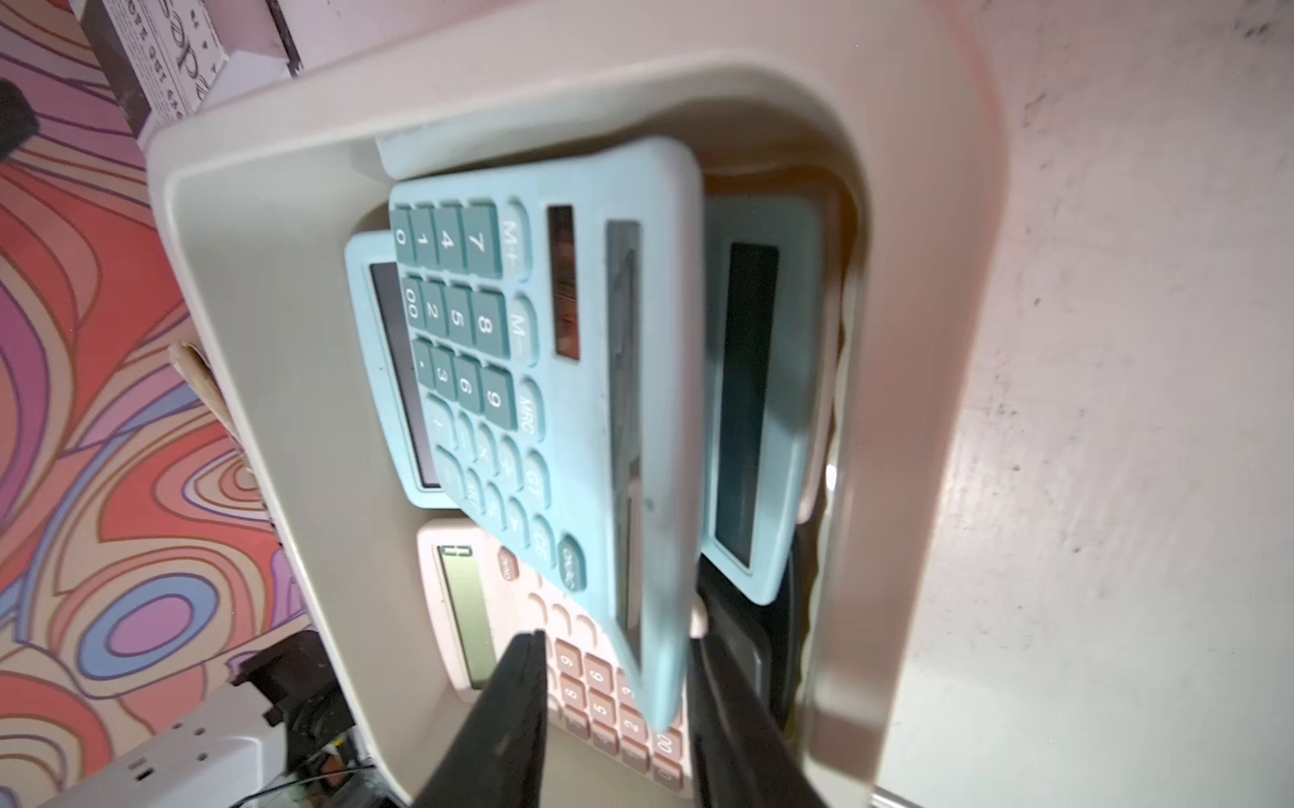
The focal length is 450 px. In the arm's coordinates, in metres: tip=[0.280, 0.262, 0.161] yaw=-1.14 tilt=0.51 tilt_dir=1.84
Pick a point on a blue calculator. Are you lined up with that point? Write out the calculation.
Blue calculator: pixel (559, 349)
Going straight down, the gripper lands at: (647, 629)
Gap right in the picture ~ -0.035 m
Gap up in the picture ~ 0.053 m
Picture right, in the arm's axes = (cos(yaw), sin(yaw)) = (cos(-1.14), sin(-1.14)) = (0.418, -0.909)
Picture up, in the arm's axes = (-sin(yaw), cos(yaw)) = (0.909, 0.418)
Move = gap right * picture right + gap up * picture up = -0.035 * (0.418, -0.909) + 0.053 * (0.909, 0.418) = (0.034, 0.054) m
New position = tip + move = (0.280, 0.262) + (0.034, 0.054) = (0.314, 0.316) m
Distance to move = sqrt(0.034**2 + 0.054**2) = 0.064 m
Lined up (within 0.02 m)? 0.064 >= 0.02, so no
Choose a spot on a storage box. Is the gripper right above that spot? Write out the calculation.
Storage box: pixel (280, 363)
Going straight down, the gripper lands at: (647, 629)
Gap right in the picture ~ -0.159 m
Gap up in the picture ~ 0.031 m
Picture right, in the arm's axes = (cos(yaw), sin(yaw)) = (cos(-1.14), sin(-1.14)) = (0.418, -0.909)
Picture up, in the arm's axes = (-sin(yaw), cos(yaw)) = (0.909, 0.418)
Move = gap right * picture right + gap up * picture up = -0.159 * (0.418, -0.909) + 0.031 * (0.909, 0.418) = (-0.038, 0.157) m
New position = tip + move = (0.280, 0.262) + (-0.038, 0.157) = (0.242, 0.419) m
Distance to move = sqrt((-0.038)**2 + 0.157**2) = 0.162 m
Lined up (within 0.02 m)? 0.162 >= 0.02, so no
